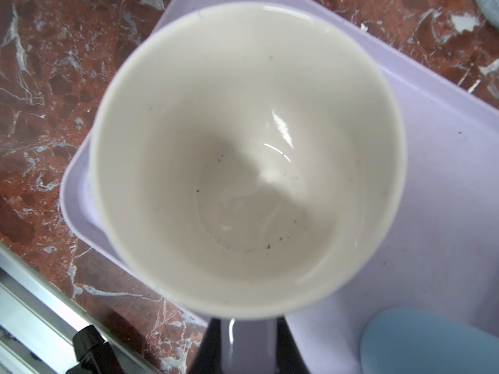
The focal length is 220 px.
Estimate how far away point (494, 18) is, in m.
0.169
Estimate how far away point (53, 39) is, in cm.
17.9
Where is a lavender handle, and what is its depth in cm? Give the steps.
Position in the image: (249, 337)
Edge pixels: (221, 346), (276, 346)
Apparent size = 276 − 221 = 55 px
Real size ≈ 1.6 cm
Distance = focal length × real size ÷ apparent size = 220 × 1.6 ÷ 55 = 6.4 cm
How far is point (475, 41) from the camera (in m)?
0.172
